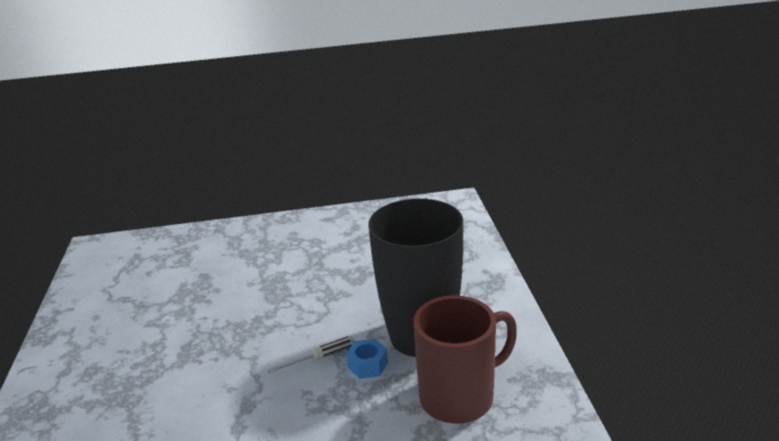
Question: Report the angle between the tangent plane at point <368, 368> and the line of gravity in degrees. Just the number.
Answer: 0

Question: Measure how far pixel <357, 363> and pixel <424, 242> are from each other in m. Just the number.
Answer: 0.155

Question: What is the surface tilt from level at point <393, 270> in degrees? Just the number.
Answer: 88

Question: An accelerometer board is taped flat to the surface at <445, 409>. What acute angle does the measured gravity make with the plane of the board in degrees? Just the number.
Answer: 1

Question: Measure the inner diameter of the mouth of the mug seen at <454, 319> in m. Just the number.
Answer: 0.068

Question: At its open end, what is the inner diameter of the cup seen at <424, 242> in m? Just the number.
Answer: 0.095

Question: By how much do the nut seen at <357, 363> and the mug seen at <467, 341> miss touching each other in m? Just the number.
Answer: 0.047

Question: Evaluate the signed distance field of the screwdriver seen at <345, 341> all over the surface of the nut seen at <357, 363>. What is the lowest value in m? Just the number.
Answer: 0.011

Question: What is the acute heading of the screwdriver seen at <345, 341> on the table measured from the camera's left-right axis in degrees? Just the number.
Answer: 26

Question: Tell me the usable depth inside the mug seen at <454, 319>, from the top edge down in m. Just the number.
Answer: 0.094

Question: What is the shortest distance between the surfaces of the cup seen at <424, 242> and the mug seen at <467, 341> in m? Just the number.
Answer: 0.014

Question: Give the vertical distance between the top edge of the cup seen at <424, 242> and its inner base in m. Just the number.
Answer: 0.150

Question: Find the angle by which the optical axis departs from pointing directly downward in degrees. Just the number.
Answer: 60

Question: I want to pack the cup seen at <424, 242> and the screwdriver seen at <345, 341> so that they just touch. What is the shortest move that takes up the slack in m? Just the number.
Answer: 0.039

